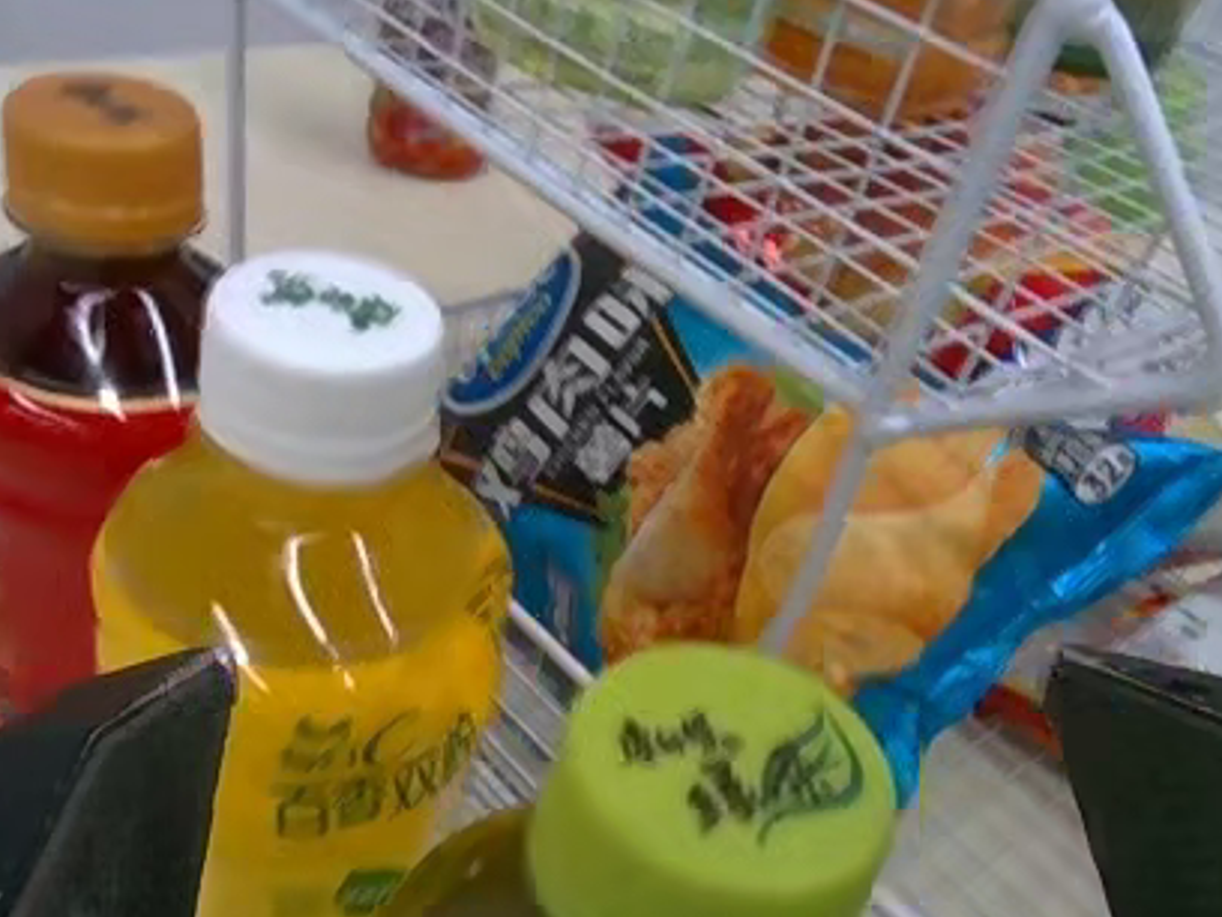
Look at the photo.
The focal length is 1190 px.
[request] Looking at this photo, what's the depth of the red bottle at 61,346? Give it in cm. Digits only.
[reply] 18.9
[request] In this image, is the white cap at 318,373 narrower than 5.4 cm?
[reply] Yes.
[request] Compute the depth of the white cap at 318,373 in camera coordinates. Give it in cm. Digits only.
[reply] 13.6
